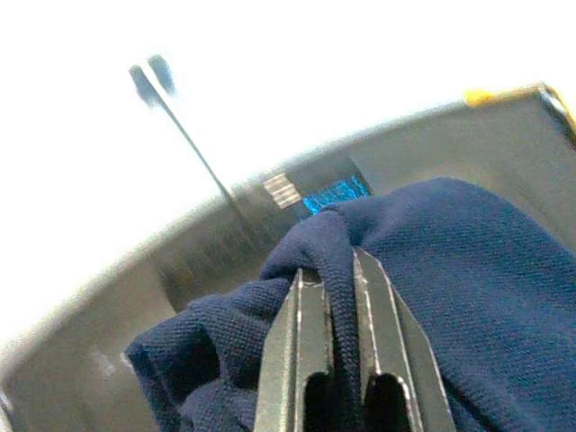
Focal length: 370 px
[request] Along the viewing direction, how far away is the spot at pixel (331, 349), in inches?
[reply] 2.8 in.
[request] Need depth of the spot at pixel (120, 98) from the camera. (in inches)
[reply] 19.6 in.
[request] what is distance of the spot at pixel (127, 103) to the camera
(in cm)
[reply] 49.6 cm.
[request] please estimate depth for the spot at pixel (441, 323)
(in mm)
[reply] 95 mm.
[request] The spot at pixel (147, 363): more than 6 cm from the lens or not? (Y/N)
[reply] Y.
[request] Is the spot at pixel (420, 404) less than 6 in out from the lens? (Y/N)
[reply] Y.
